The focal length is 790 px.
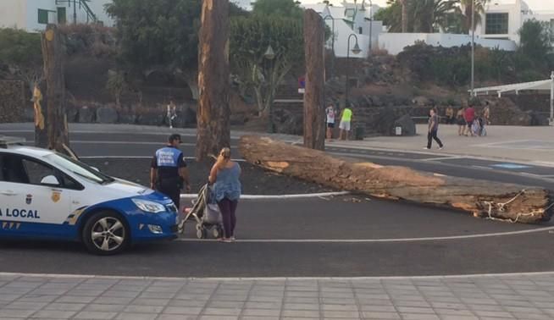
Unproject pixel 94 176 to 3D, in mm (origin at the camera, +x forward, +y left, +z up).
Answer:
(10781, 2479, -224)

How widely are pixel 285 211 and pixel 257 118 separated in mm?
30804

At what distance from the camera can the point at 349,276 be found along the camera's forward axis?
925 centimetres

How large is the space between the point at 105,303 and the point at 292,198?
9319 mm

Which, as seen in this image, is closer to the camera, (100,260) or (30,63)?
(100,260)

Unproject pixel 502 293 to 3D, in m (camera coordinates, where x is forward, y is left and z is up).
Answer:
(8.23, -2.34, -1.38)

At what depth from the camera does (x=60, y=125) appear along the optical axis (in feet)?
61.5

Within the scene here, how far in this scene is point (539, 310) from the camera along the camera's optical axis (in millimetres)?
7516

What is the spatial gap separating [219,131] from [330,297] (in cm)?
1105

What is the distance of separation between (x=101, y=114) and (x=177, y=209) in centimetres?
3441

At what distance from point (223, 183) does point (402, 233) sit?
3.42 meters

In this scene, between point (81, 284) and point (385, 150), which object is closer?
point (81, 284)

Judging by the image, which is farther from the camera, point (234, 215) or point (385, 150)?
point (385, 150)

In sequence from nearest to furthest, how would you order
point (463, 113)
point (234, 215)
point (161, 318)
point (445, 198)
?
point (161, 318), point (234, 215), point (445, 198), point (463, 113)

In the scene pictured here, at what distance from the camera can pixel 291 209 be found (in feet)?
49.3

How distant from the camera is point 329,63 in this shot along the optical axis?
228 ft

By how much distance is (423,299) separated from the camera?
7.80 meters

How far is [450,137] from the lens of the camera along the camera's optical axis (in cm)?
3809

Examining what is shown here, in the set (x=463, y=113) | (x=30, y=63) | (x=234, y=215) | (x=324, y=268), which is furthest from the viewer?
(x=30, y=63)

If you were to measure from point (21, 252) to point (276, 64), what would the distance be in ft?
125

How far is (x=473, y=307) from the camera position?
24.5 feet

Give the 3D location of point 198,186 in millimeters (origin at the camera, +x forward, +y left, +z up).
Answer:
(16828, 1661, -566)

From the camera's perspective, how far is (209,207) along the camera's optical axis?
11.2 metres
